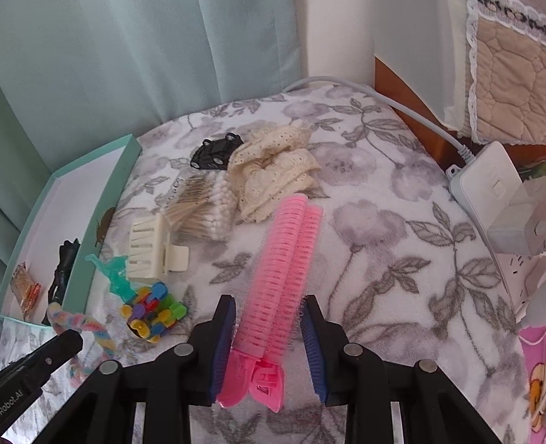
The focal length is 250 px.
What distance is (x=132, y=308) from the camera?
0.506 feet

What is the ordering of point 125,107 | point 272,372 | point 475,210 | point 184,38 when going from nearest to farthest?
point 272,372, point 475,210, point 184,38, point 125,107

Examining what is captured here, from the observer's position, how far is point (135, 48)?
252mm

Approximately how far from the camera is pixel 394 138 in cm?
25.4

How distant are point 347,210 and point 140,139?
0.344 m

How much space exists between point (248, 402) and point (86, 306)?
7.59 inches

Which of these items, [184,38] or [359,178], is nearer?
[359,178]

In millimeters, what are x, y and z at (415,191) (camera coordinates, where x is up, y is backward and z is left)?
(29, -207, -131)

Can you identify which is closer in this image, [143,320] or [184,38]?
[143,320]

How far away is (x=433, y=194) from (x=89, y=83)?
1.565 ft

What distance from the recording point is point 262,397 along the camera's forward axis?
0.099m

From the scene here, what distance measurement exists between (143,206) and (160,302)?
0.478 feet

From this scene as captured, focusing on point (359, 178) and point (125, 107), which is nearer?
point (359, 178)

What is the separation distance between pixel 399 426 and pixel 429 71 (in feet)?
0.990

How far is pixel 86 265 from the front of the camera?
212mm

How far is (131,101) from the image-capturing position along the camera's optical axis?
0.324 metres

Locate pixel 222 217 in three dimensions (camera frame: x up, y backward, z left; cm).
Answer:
(0.4, -19.8, 4.0)

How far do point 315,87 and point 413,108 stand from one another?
0.550 ft

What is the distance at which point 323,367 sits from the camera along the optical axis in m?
0.070

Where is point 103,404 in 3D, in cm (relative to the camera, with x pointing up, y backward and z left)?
(-4.7, -4.2, 4.4)

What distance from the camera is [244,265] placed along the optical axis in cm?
19.6

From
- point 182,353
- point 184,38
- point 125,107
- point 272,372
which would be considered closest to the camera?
point 182,353

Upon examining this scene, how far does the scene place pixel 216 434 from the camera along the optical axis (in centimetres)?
12.1
